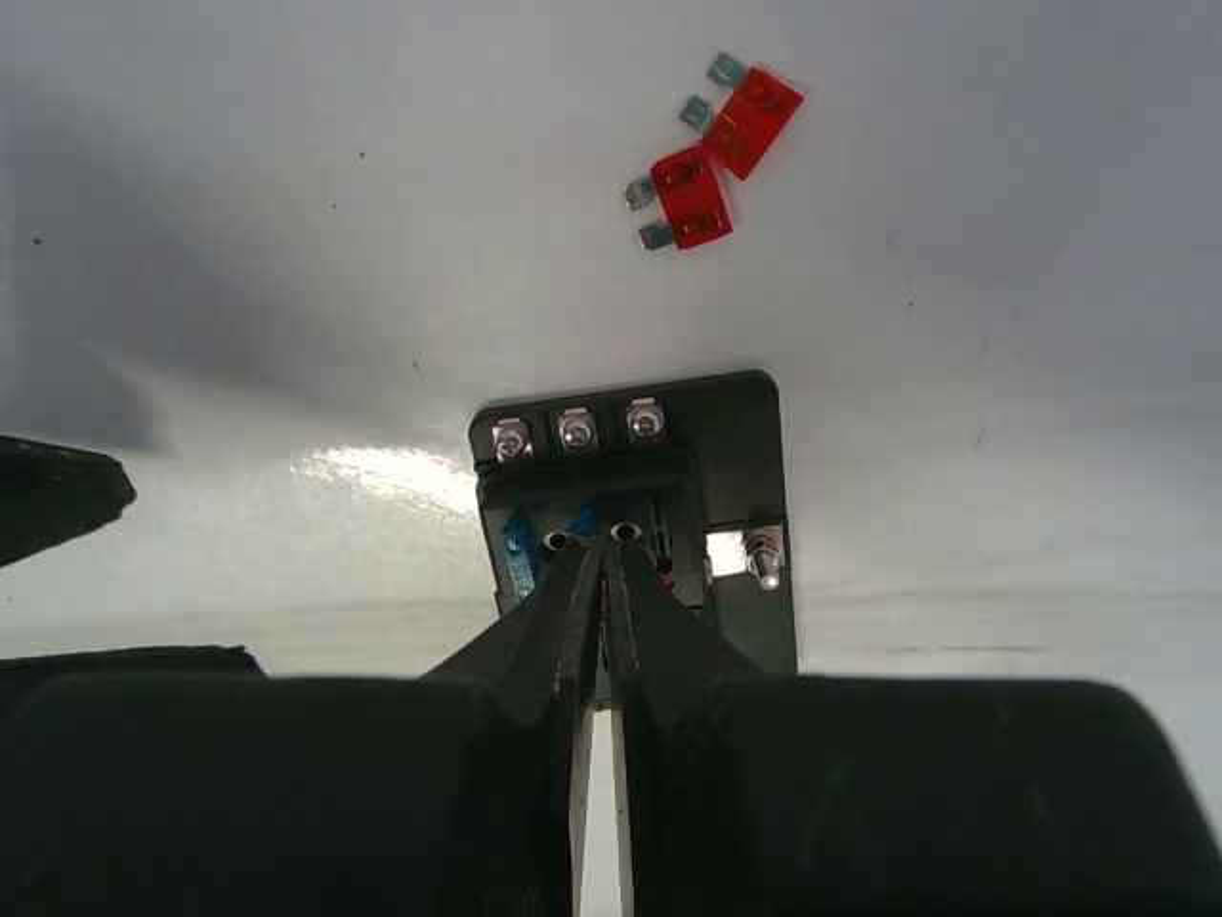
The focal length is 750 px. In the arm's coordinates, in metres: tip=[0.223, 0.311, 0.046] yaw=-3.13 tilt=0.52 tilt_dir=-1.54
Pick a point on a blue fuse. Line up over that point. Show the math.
Blue fuse: at (516, 533)
Spot straight below the gripper: (591, 518)
Gap right in the image ≈ -0.016 m
Gap up in the image ≈ -0.003 m
Image right, in the arm's axes = (cos(yaw), sin(yaw)) = (cos(-3.13), sin(-3.13)) = (-1.000, -0.012)
Image up, in the arm's axes = (-sin(yaw), cos(yaw)) = (0.012, -1.000)
Move = gap right * image right + gap up * image up = -0.016 * (-1.000, -0.012) + (-0.003) * (0.012, -1.000) = (0.016, 0.003) m
Goal = tip + move = (0.223, 0.311) + (0.016, 0.003) = (0.239, 0.314) m
Length of the move = sqrt(0.016^2 + 0.003^2) = 0.016 m
Lined up before moving (within 0.02 m)? 0.016 < 0.02, so yes
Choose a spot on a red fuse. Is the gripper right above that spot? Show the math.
Red fuse: at (680, 180)
Spot straight below the gripper: (591, 518)
Gap right in the image ≈ 0.019 m
Gap up in the image ≈ 0.070 m
Image right, in the arm's axes = (cos(yaw), sin(yaw)) = (cos(-3.13), sin(-3.13)) = (-1.000, -0.012)
Image up, in the arm's axes = (-sin(yaw), cos(yaw)) = (0.012, -1.000)
Move = gap right * image right + gap up * image up = 0.019 * (-1.000, -0.012) + 0.070 * (0.012, -1.000) = (-0.018, -0.070) m
Goal = tip + move = (0.223, 0.311) + (-0.018, -0.070) = (0.205, 0.241) m
Length of the move = sqrt((-0.018)^2 + (-0.070)^2) = 0.072 m
Lined up (within 0.02 m)? 0.072 >= 0.02, so no
